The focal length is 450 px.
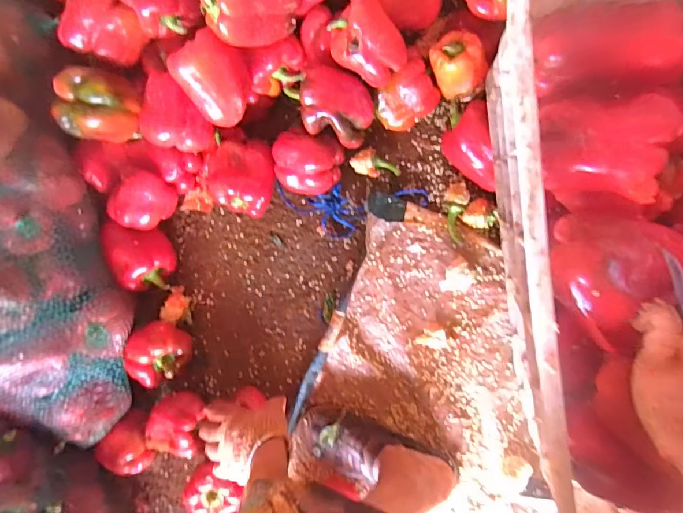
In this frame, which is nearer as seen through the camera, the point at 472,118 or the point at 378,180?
the point at 472,118

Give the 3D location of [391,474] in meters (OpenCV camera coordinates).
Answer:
(0.066, 0.281, 0.573)

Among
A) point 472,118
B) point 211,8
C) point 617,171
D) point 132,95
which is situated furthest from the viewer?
point 132,95

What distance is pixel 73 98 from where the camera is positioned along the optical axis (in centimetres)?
63.2

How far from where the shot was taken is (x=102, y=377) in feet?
2.178

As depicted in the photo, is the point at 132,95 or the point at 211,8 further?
the point at 132,95

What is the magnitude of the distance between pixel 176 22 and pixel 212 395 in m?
0.552

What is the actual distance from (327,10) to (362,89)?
128mm

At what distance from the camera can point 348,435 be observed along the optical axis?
2.089 ft

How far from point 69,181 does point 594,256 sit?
26.82 inches

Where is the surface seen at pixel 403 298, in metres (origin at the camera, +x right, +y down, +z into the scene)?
(0.096, 0.064, 0.672)

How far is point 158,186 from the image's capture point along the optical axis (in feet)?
2.271

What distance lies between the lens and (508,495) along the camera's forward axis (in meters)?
0.637

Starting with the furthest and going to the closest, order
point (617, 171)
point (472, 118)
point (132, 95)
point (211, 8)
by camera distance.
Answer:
1. point (132, 95)
2. point (472, 118)
3. point (211, 8)
4. point (617, 171)

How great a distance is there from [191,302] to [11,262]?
9.56 inches

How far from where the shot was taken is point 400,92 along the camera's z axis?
61.5cm

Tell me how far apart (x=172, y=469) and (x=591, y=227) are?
2.357 feet

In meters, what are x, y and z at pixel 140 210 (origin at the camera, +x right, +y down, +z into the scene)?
(-0.295, -0.068, 0.683)

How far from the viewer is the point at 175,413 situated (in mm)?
673

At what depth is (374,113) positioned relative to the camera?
25.00 inches

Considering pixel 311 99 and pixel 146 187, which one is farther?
pixel 146 187

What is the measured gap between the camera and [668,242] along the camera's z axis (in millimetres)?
360

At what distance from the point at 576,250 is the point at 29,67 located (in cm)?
74.9
